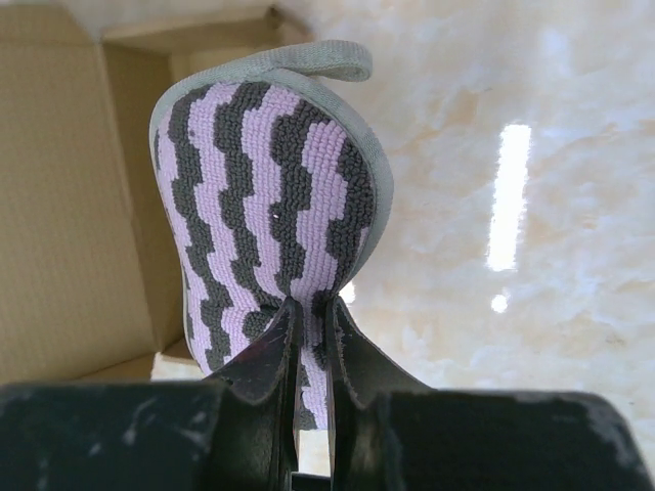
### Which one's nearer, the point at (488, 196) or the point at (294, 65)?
Pretty sure it's the point at (294, 65).

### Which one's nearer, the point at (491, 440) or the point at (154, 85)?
Pretty sure it's the point at (491, 440).

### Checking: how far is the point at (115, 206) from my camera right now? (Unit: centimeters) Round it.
The camera is 21 centimeters from the point at (115, 206).

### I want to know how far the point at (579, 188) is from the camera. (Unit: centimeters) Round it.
The depth is 23 centimeters.

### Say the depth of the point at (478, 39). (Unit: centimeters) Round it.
It's roughly 21 centimeters from the lens.

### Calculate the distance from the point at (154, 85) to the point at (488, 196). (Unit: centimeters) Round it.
My estimate is 20 centimeters.

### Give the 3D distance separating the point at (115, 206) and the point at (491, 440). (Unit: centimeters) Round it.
Around 23 centimeters, point to point.

